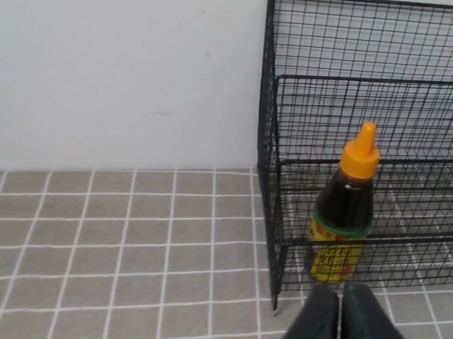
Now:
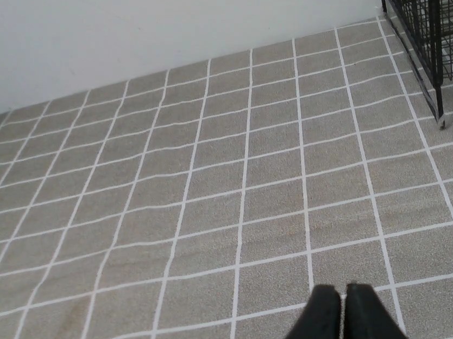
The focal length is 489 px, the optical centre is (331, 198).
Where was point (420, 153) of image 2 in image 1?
[253, 336]
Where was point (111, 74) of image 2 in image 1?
out of view
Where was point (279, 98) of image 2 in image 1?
[151, 241]
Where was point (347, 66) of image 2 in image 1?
[217, 220]
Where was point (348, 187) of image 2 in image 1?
out of view
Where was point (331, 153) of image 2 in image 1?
[185, 319]
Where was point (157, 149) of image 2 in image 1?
[28, 275]
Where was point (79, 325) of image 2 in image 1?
out of view
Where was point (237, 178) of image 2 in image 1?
[100, 328]
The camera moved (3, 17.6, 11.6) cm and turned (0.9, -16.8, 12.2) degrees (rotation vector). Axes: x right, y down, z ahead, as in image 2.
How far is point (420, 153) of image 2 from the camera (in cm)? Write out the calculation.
Match in image 1: (253, 336)
Lens distortion: small
Corrected for the turn = (253, 336) rotated by (-0.9, 16.8, -12.2) degrees = (429, 343)
Parallax in y = 343 - 153 = 190 px
Pixels from centre = 343 - 198 = 145 px
Depth = (focal length * move down - pixels from centre * move ahead) / parallax = (489 * 17.6 - 145 * 11.6) / 190 = (8606.4 - 1682) / 190 = 6924.4 / 190 = 36.4 cm
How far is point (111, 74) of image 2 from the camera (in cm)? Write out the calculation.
Match in image 1: out of view, so can't triangulate
Estimated depth: about 56.0 cm
